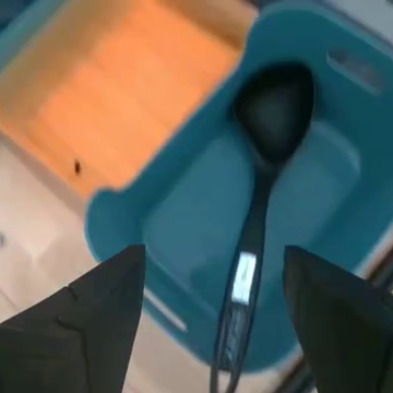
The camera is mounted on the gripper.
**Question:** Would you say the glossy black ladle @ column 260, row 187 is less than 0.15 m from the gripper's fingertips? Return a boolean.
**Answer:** False

